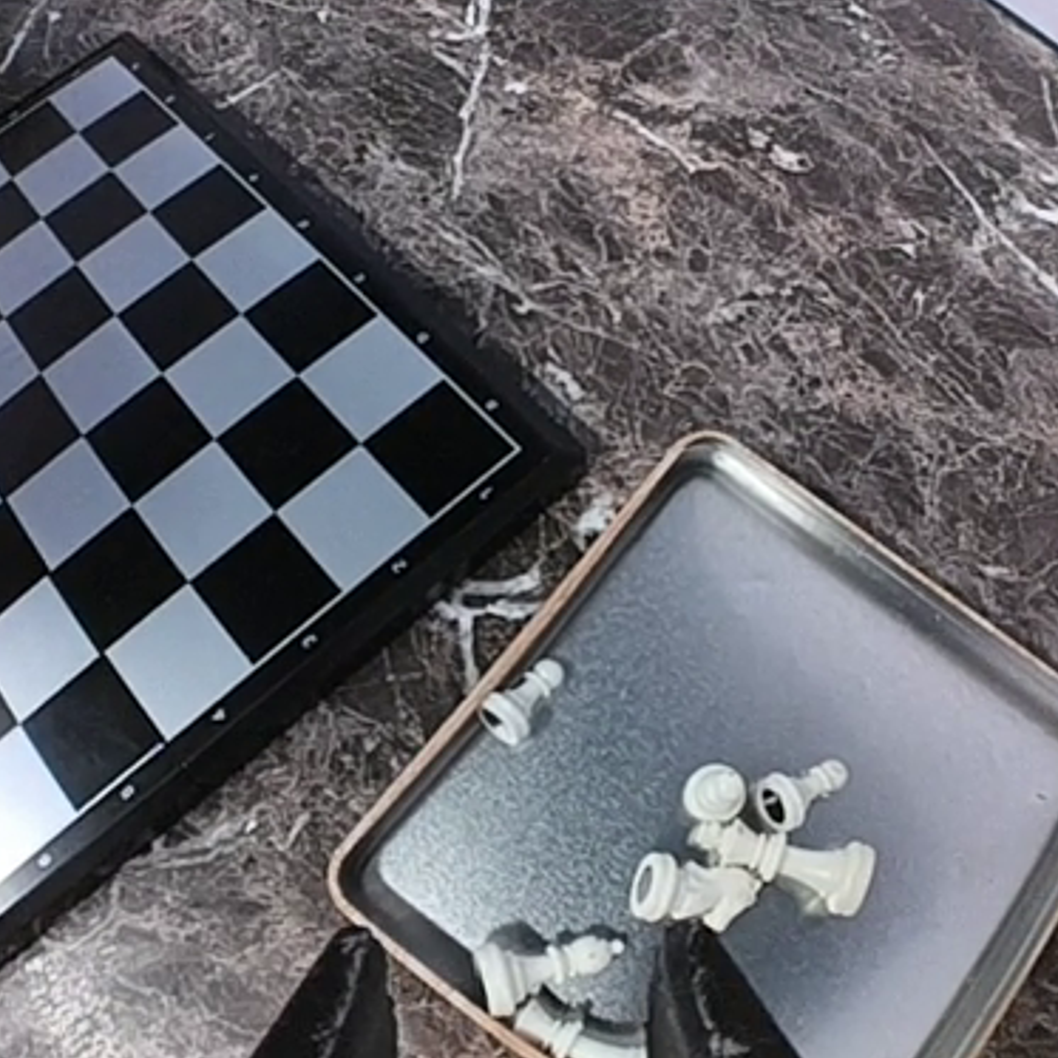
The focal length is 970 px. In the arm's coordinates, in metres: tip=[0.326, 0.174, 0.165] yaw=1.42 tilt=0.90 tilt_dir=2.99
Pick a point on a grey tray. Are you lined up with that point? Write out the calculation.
Grey tray: pixel (736, 628)
Where the gripper would land if lowered vertically: (523, 941)
Gap right in the picture ≈ 0.060 m
Gap up in the picture ≈ 0.084 m
Picture right, in the arm's axes = (cos(yaw), sin(yaw)) = (cos(1.42), sin(1.42)) = (0.150, 0.989)
Picture up, in the arm's axes = (-sin(yaw), cos(yaw)) = (-0.989, 0.150)
Move = gap right × picture right + gap up × picture up = 0.060 × (0.150, 0.989) + 0.084 × (-0.989, 0.150) = (-0.074, 0.072) m
Target = tip + move = (0.326, 0.174) + (-0.074, 0.072) = (0.252, 0.246) m
Length of the move = √((-0.074)² + 0.072²) = 0.103 m
Lined up (within 0.02 m)? 0.103 ≥ 0.02, so no
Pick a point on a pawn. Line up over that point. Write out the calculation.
Pawn: pixel (517, 977)
Where the gripper would land if lowered vertically: (523, 941)
Gap right in the picture ≈ -0.002 m
Gap up in the picture ≈ -0.009 m
Picture right, in the arm's axes = (cos(yaw), sin(yaw)) = (cos(1.42), sin(1.42)) = (0.150, 0.989)
Picture up, in the arm's axes = (-sin(yaw), cos(yaw)) = (-0.989, 0.150)
Move = gap right × picture right + gap up × picture up = -0.002 × (0.150, 0.989) + (-0.009) × (-0.989, 0.150) = (0.009, -0.003) m
Target = tip + move = (0.326, 0.174) + (0.009, -0.003) = (0.335, 0.171) m
Length of the move = √(0.009² + (-0.003)²) = 0.009 m
Lined up already (within 0.02 m)? 0.009 < 0.02, so yes
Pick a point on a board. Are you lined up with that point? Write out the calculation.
Board: pixel (137, 438)
Where the gripper would land if lowered vertically: (523, 941)
Gap right in the picture ≈ -0.116 m
Gap up in the picture ≈ 0.139 m
Picture right, in the arm's axes = (cos(yaw), sin(yaw)) = (cos(1.42), sin(1.42)) = (0.150, 0.989)
Picture up, in the arm's axes = (-sin(yaw), cos(yaw)) = (-0.989, 0.150)
Move = gap right × picture right + gap up × picture up = -0.116 × (0.150, 0.989) + 0.139 × (-0.989, 0.150) = (-0.155, -0.094) m
Target = tip + move = (0.326, 0.174) + (-0.155, -0.094) = (0.171, 0.080) m
Length of the move = √((-0.155)² + (-0.094)²) = 0.181 m
Lined up (within 0.02 m)? 0.181 ≥ 0.02, so no
